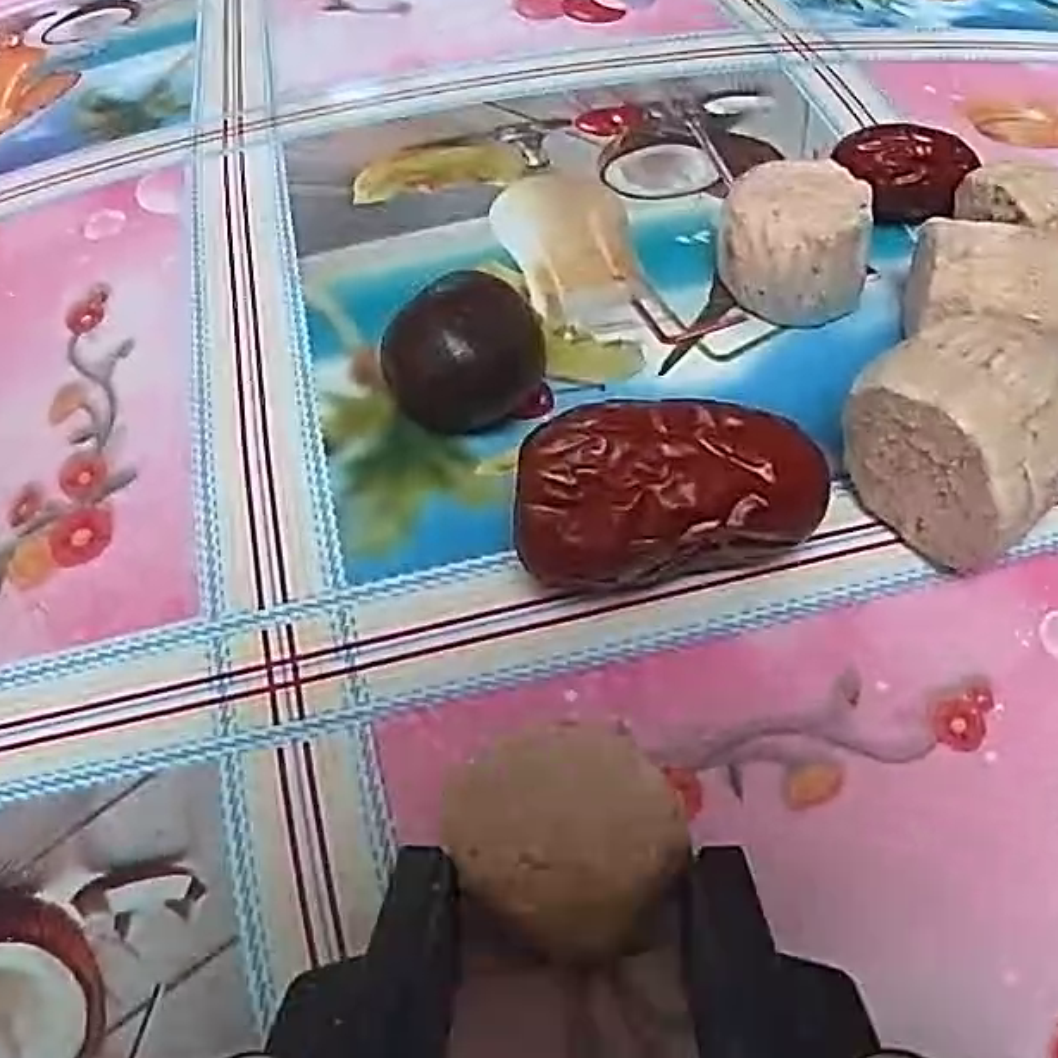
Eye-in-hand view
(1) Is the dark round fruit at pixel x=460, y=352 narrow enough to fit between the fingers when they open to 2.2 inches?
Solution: Yes.
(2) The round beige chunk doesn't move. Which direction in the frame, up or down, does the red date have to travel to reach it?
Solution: Down.
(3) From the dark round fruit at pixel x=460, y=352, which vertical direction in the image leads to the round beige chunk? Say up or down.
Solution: Down.
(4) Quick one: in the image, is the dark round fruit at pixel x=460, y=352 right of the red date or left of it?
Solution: Left.
